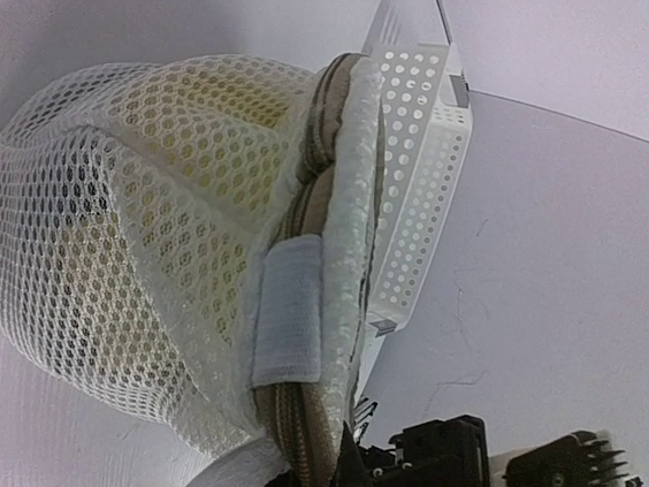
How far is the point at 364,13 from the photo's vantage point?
1.075 feet

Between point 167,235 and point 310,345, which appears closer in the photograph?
point 310,345

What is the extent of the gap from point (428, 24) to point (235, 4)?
1.231ft

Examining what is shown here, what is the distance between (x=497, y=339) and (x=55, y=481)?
30.27 inches

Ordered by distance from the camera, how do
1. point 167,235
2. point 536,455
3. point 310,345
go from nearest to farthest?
1. point 310,345
2. point 167,235
3. point 536,455

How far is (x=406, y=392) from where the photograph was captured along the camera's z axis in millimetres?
796

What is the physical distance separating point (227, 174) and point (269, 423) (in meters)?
0.064

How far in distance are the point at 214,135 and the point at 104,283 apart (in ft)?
0.182

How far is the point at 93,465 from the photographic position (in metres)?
0.210

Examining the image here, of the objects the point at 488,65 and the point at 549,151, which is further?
the point at 549,151

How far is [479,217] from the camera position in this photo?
78.4 cm

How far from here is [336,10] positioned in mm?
291

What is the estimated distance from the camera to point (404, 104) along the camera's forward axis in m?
0.336

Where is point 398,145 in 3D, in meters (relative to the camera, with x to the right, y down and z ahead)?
(0.065, -0.085, 0.334)

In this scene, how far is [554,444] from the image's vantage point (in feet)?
0.416

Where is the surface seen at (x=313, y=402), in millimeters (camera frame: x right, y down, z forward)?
(-2, 30, 71)

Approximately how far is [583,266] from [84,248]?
0.836m

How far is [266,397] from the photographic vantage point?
0.074 meters

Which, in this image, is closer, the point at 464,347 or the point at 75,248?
the point at 75,248

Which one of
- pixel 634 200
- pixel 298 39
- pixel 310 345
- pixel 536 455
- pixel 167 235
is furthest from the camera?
pixel 634 200

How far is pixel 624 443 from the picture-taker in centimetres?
58.7

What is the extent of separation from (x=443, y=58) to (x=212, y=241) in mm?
311

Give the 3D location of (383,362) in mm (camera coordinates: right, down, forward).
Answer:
(129, 258, 825)
